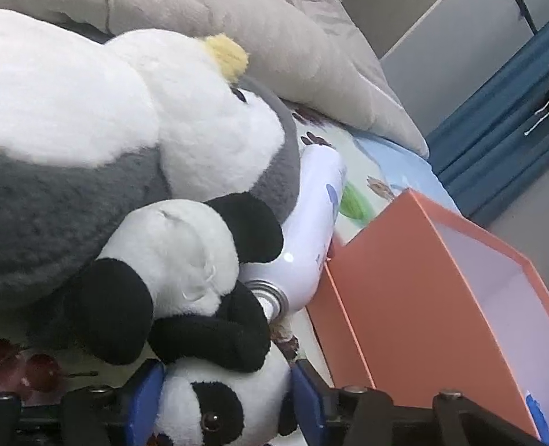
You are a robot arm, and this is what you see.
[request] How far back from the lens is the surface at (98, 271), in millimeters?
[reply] Approx. 127 mm.
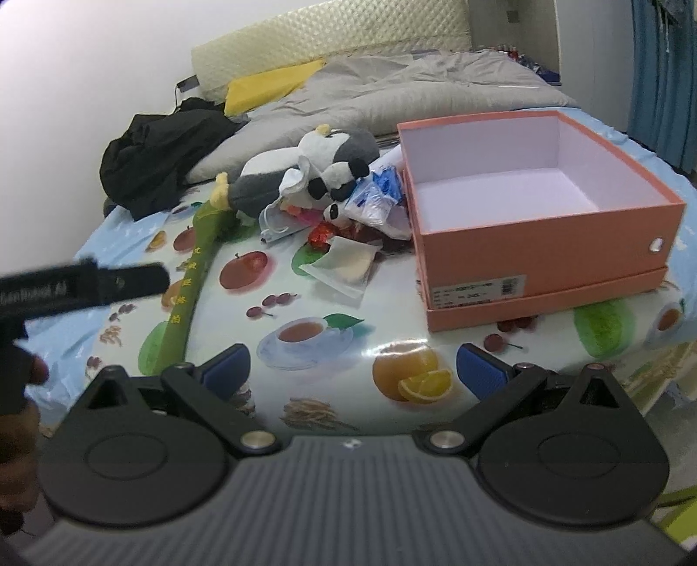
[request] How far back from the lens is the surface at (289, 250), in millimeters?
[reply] Approx. 498 mm.
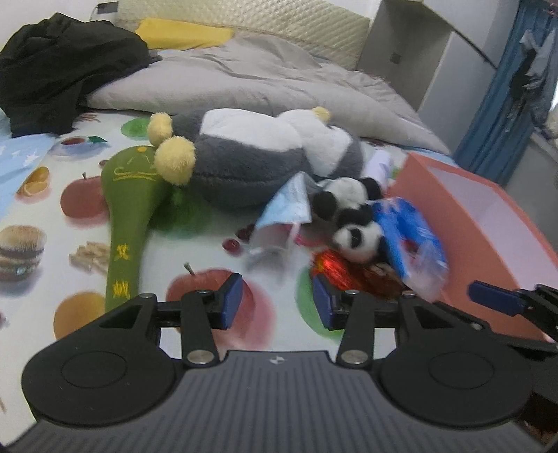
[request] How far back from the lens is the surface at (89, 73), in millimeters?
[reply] Approx. 391 mm.
